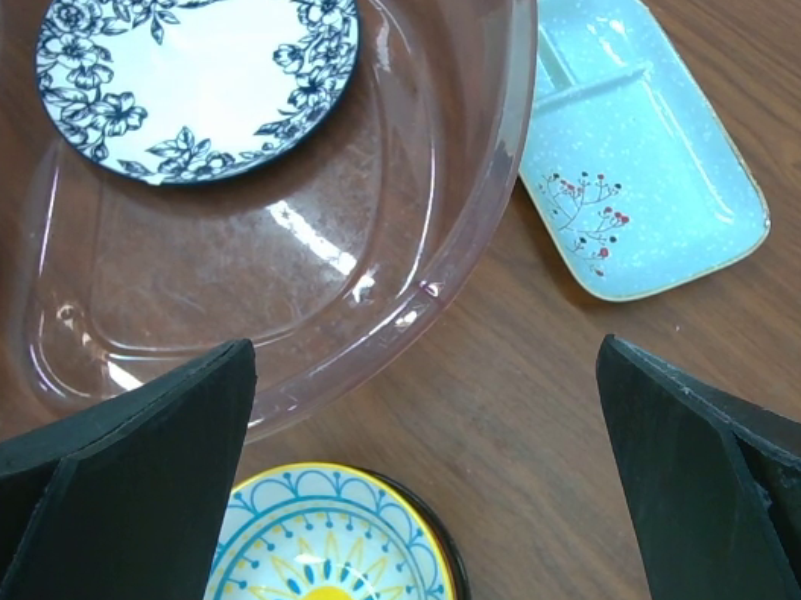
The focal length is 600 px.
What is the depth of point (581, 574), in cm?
32.5
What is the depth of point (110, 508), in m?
0.082
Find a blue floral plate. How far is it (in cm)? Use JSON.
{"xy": [196, 46], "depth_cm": 41.1}
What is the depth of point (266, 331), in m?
0.364
